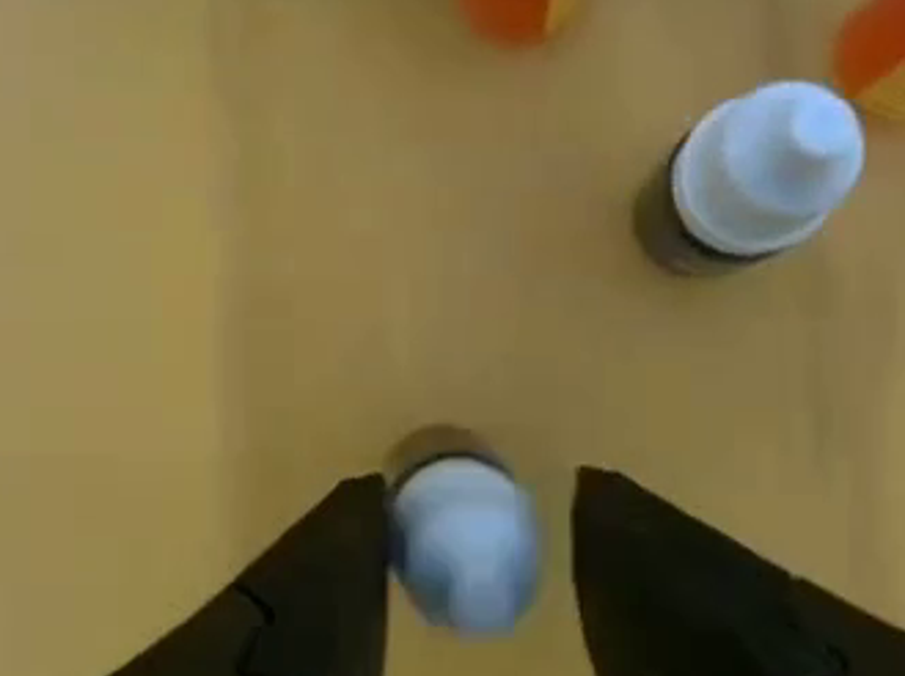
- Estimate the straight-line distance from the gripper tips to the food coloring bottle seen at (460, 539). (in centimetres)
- 1.3 centimeters
